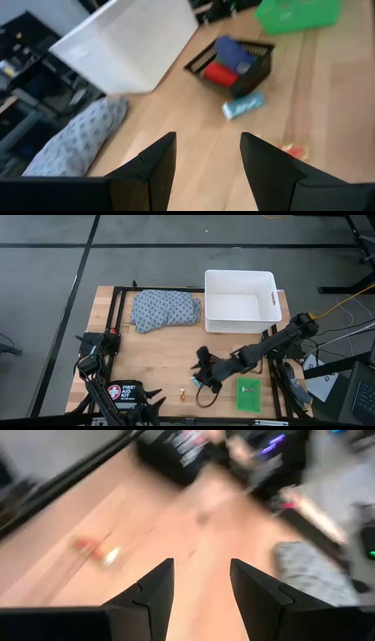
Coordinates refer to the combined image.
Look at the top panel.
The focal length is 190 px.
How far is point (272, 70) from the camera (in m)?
0.349
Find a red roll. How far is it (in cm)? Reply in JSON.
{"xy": [219, 74], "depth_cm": 34.4}
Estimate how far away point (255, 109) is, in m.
0.311
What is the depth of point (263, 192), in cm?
7.9
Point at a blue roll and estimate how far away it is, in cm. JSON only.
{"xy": [235, 52], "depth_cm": 33.2}
